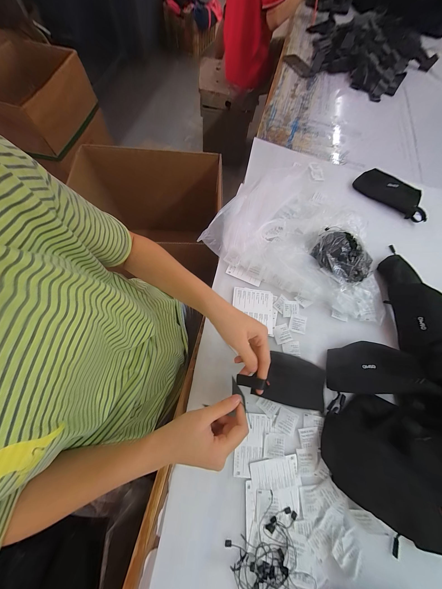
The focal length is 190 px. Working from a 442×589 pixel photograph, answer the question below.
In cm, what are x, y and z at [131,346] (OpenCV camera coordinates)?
(-13.8, 8.0, 30.0)

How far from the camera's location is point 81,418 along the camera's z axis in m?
0.237

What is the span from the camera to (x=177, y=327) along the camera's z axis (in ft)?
1.437

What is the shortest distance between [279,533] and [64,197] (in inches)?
22.55

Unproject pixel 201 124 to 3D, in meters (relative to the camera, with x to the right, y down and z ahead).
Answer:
(-0.206, -1.756, 1.975)

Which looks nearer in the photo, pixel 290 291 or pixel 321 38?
pixel 290 291

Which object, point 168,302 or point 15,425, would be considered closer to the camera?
point 15,425

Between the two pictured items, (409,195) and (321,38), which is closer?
(409,195)

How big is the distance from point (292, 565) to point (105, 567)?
0.412 metres

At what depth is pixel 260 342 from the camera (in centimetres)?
28.1

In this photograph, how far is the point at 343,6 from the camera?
112.6cm

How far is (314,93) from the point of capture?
0.808 metres

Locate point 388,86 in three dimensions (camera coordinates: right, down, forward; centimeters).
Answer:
(73.1, -91.2, 83.8)

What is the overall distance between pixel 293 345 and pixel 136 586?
0.458 metres

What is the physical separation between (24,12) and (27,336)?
7.571ft

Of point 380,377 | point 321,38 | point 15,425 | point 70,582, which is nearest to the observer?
point 15,425

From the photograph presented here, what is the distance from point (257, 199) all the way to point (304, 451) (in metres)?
0.555

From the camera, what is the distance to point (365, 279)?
484 millimetres

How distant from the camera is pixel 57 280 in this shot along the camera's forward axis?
0.624 feet

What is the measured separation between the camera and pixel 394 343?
45.8 centimetres

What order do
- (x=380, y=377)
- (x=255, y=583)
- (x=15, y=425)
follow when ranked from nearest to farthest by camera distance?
(x=15, y=425) < (x=255, y=583) < (x=380, y=377)

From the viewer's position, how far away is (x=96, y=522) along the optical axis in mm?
498

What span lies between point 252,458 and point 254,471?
1.9 cm
